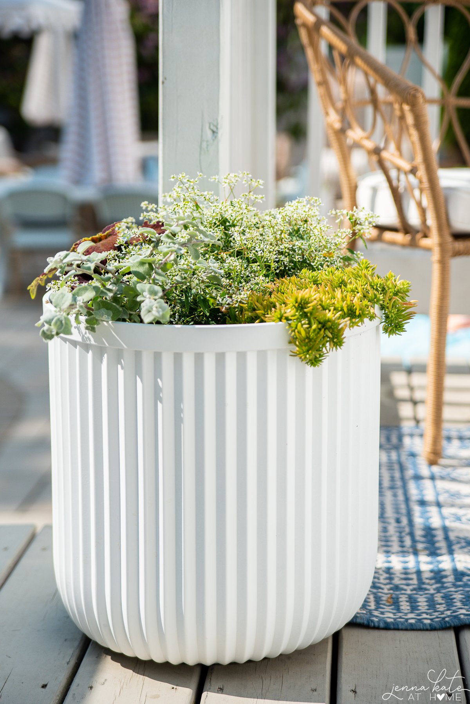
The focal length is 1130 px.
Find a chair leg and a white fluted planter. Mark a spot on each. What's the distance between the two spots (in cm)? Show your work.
Chair leg: pixel (438, 358), depth ~ 197.9 cm
White fluted planter: pixel (213, 487), depth ~ 135.3 cm
Gap across the image ~ 40.9 cm
Depth gap = 197.9 - 135.3 = 62.6 cm
Distance = sqrt(gap across the image**2 + depth gap**2) = sqrt(40.9**2 + 62.6**2) = 74.8 cm
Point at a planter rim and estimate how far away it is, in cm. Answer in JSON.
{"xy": [192, 335], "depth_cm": 132.3}
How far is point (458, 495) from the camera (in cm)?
190.0
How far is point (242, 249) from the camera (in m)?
1.466
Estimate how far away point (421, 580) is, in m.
1.651
